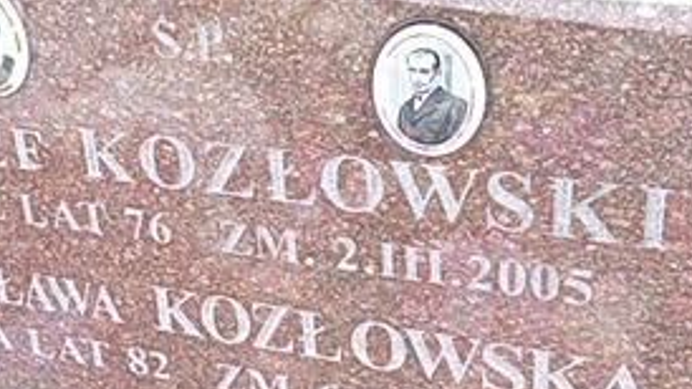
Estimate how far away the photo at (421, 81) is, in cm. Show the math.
Edges: (428, 21), (428, 157)
Real span: about 9.3 cm
Span in pixels = 157 - 21 = 136 px
Focal length: about 1310 px
Depth = focal length * real span / span in pixels = 1310 * 9.3 / 136 = 89.6 cm
